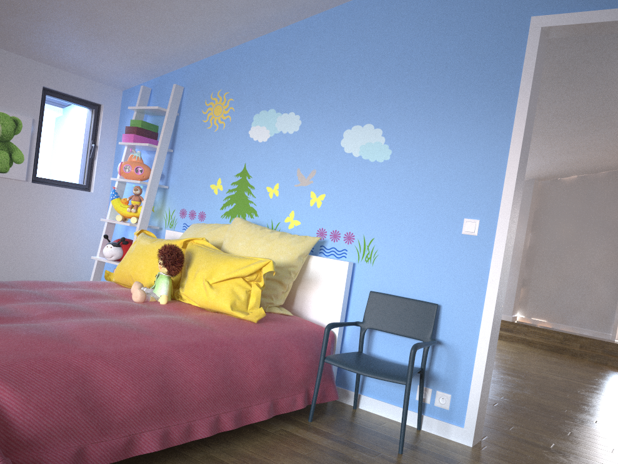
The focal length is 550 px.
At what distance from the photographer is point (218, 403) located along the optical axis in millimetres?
2236

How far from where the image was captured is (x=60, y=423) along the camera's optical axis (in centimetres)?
167

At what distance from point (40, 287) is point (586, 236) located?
311 inches

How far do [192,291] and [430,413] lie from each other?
140 centimetres

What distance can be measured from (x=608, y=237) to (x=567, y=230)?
58cm

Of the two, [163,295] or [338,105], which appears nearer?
[163,295]

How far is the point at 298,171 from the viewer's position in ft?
11.4

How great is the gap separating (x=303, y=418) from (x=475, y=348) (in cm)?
94

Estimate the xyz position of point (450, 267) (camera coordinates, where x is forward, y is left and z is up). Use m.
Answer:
(2.86, -0.73, -0.18)

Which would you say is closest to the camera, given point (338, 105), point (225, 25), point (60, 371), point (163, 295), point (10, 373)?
point (10, 373)

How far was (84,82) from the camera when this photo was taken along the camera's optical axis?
14.0 ft

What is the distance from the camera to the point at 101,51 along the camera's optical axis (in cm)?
385

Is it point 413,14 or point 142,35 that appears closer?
point 413,14

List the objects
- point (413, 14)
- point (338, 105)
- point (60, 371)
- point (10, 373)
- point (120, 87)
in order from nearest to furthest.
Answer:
point (10, 373) → point (60, 371) → point (413, 14) → point (338, 105) → point (120, 87)

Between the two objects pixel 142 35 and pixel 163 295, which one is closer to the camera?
pixel 163 295

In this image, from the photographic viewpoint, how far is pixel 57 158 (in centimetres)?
420

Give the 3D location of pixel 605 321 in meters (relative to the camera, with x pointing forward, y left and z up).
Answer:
(8.16, -4.41, -1.33)

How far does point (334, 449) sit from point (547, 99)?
160 inches

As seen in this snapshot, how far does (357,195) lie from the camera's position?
3211mm

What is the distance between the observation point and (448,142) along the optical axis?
292cm

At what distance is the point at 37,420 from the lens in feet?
5.32

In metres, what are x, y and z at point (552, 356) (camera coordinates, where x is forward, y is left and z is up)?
(7.60, -3.39, -1.73)

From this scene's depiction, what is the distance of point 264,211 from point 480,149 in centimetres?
142
